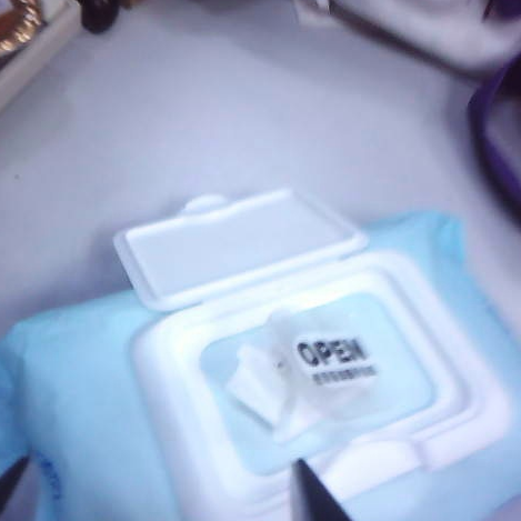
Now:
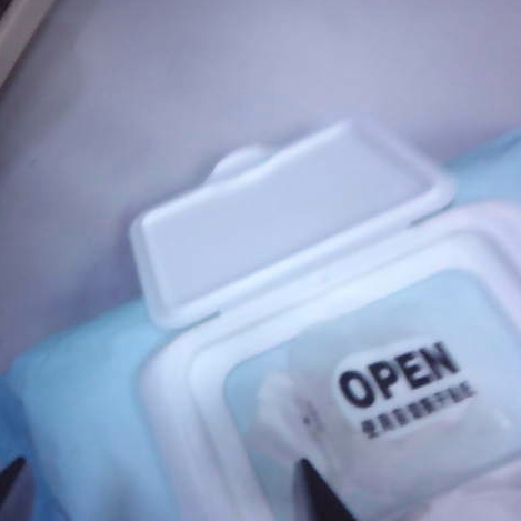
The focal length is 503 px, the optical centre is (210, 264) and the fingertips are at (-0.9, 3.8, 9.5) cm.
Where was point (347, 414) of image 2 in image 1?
[303, 367]
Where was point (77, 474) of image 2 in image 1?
[71, 419]
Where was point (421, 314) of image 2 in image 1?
[344, 319]
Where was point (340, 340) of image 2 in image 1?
[294, 325]
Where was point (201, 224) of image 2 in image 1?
[179, 242]
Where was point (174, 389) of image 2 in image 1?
[164, 354]
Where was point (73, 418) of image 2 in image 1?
[71, 373]
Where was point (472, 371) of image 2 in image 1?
[376, 359]
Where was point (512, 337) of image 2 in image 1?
[401, 340]
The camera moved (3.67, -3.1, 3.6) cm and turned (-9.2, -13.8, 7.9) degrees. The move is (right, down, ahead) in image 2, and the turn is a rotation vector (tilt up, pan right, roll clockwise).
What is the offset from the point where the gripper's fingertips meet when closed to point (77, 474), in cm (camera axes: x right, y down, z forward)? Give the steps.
In image 1: (71, 419)
Lens distortion: small
With the camera's turn undone = (71, 419) rotated by (9.2, 13.8, -7.9) degrees = (214, 339)
Disparity in x = 214 − 77 = 137 px
Pixels from centre = 214 − 210 = 4 px
Depth = (focal length × move right − pixels from centre × move ahead) ÷ disparity = (503 × 3.67 − 4 × 3.6) ÷ 137 = (1846.01 − 14.4) ÷ 137 = 1831.61 ÷ 137 = 13.4 cm
Right of the camera = (x − centre x) × depth ÷ focal length = (77 − 210) × 13.4 ÷ 503 = -3.5 cm
Down from the camera = (y − centre y) × depth ÷ focal length = (474 − 264) × 13.4 ÷ 503 = 5.6 cm
Offset = (right, down, depth) − fingertips = (-3.5, 5.6, 13.4) − (-0.9, 3.8, 9.5) = (-2.6, 1.8, 3.9) cm
If I closed now, would that point be between the fingertips? no
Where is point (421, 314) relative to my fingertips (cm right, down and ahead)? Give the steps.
In image 1: (344, 319)
Lens distortion: small
With the camera's turn undone = (344, 319) rotated by (9.2, 13.8, -7.9) degrees = (486, 209)
Disparity in y = 209 − 314 = -105 px
Pixels from centre = 209 − 264 = -55 px
Depth = (focal length × move down − pixels from centre × move ahead) ÷ disparity = (503 × (-3.1) − (-55) × 3.6) ÷ (-105) = (-1559.3 − (-198)) ÷ (-105) = -1361.3 ÷ (-105) = 13.0 cm
Right of the camera = (x − centre x) × depth ÷ focal length = (421 − 210) × 13.0 ÷ 503 = 5.5 cm
Down from the camera = (y − centre y) × depth ÷ focal length = (314 − 264) × 13.0 ÷ 503 = 1.3 cm
Offset = (right, down, depth) − fingertips = (5.5, 1.3, 13.0) − (-0.9, 3.8, 9.5) = (6.4, -2.5, 3.5) cm
If I closed now, would that point be between the fingertips? no
